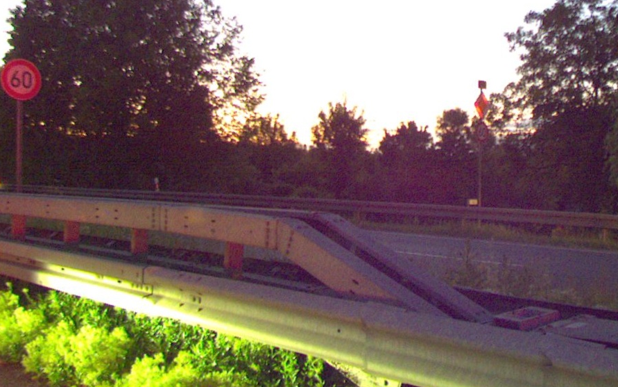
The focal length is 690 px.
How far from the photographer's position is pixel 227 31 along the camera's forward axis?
37099 mm

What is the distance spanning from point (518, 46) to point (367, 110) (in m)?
10.6

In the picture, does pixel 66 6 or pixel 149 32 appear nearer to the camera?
pixel 149 32

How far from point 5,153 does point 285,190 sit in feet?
67.6

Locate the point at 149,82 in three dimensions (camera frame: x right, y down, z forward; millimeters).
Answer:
(-7732, -5339, 35039)

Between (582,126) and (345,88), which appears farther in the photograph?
(345,88)

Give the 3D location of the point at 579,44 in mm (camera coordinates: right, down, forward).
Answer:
(12892, -6892, 31353)

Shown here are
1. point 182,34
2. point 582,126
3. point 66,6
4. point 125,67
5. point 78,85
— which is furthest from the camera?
point 78,85

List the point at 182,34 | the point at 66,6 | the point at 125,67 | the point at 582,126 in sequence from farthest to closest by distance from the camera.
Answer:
the point at 66,6 > the point at 182,34 > the point at 125,67 > the point at 582,126

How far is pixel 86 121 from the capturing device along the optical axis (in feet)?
120

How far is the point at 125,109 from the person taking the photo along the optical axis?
34.2 m

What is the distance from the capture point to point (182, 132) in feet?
112

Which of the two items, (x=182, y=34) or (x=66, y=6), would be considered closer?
(x=182, y=34)

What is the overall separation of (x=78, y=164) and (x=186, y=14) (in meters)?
11.4

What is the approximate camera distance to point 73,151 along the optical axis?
41.3 meters

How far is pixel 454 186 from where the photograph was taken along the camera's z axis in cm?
3499

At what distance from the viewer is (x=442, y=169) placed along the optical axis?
37.8 m

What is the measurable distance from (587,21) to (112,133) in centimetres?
2421

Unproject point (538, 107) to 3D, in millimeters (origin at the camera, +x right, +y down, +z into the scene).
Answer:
(10525, -3822, 30510)

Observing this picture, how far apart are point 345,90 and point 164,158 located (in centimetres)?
1096

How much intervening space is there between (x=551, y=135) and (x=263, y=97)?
48.4ft

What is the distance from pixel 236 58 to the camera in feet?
130

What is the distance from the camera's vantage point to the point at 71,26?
37.1 m
